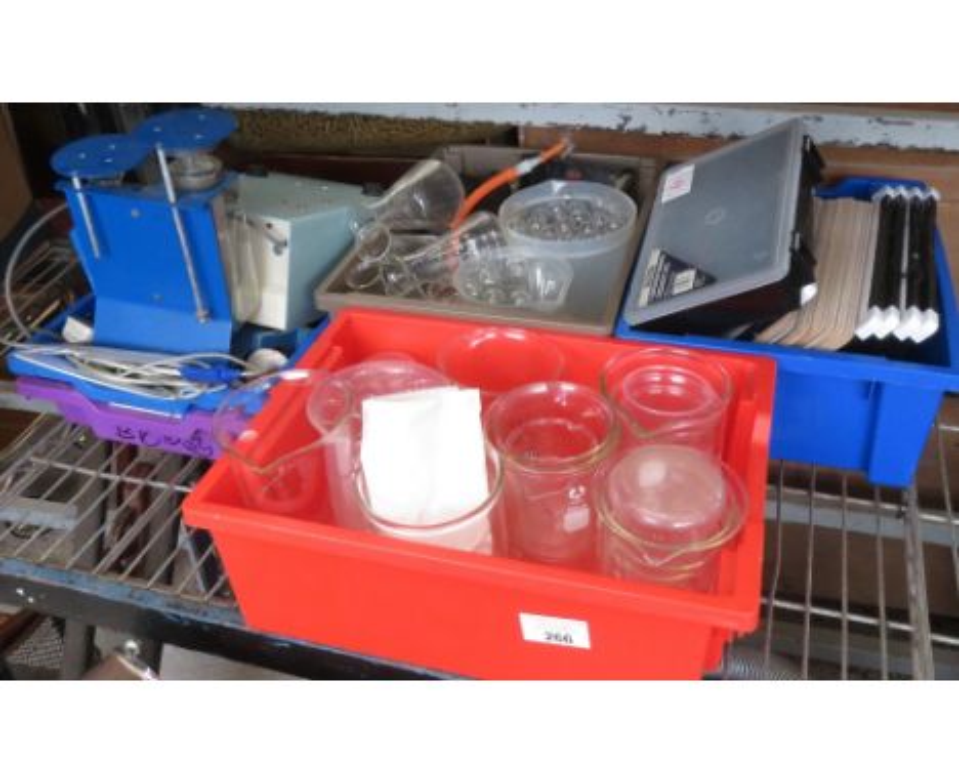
the white tissue paper camera range = 89.1 centimetres.
the red plastic crate at (484, 585) camera distance = 85.0 centimetres.
depth to the glass jar at (552, 468) = 89.5 centimetres.
